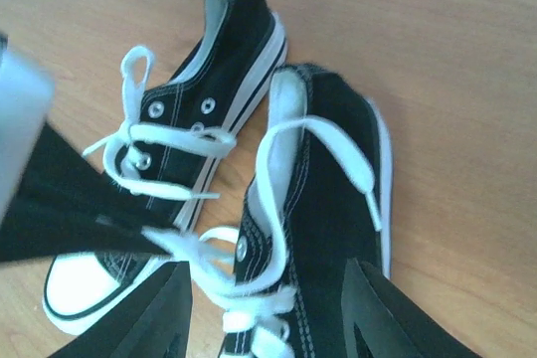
Q1. From the camera's angle, does the metal eyelet at x=156, y=107 head right if it's pushed at the white sole at x=256, y=85?
A1. yes

Q2. Suppose a toy car drives from the metal eyelet at x=156, y=107 straight to the photo's right side. Does it have to cross the middle of the photo?
A2. yes

